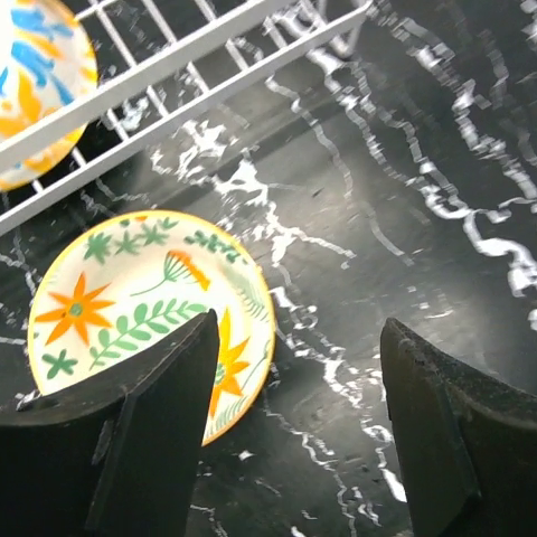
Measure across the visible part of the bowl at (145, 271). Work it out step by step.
True span: about 12.0 cm
Edge pixels: (41, 281), (272, 352)
Apparent span = sqrt((272 - 41)^2 + (352 - 281)^2) = 242 px
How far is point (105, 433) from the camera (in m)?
0.07
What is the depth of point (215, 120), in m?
0.29
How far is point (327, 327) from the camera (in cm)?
27.8
